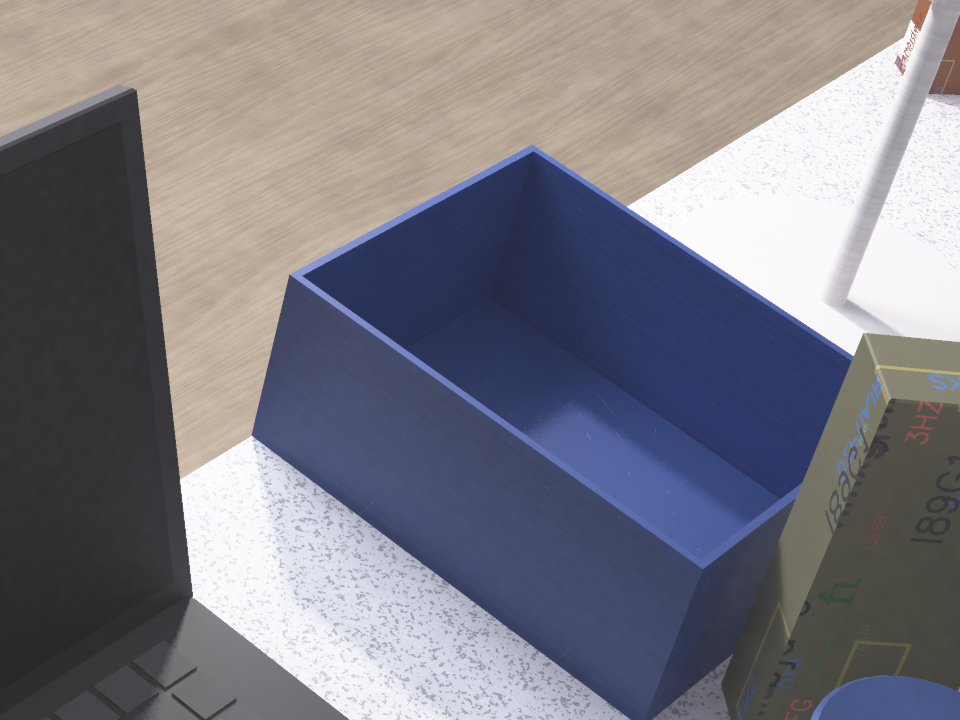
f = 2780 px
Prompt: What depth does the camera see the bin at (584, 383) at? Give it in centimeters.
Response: The bin at (584, 383) sits about 115.5 cm away.

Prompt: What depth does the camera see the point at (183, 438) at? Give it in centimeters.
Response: The point at (183, 438) sits about 216.4 cm away.

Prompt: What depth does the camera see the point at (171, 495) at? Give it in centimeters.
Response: The point at (171, 495) sits about 97.3 cm away.

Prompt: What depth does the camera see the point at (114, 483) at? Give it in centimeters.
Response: The point at (114, 483) sits about 94.7 cm away.

